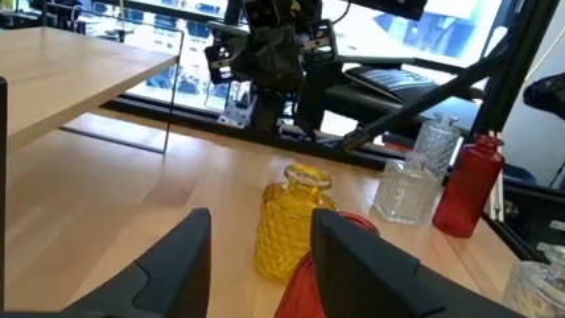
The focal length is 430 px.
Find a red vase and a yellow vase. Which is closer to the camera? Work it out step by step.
Red vase: pixel (478, 165), depth ≈ 55.0 cm
Yellow vase: pixel (293, 197), depth ≈ 37.0 cm
Comparison: 37.0 < 55.0
Closer to the camera: yellow vase
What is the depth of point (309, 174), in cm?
37.9
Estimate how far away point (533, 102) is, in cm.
79.3
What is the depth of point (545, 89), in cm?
77.6
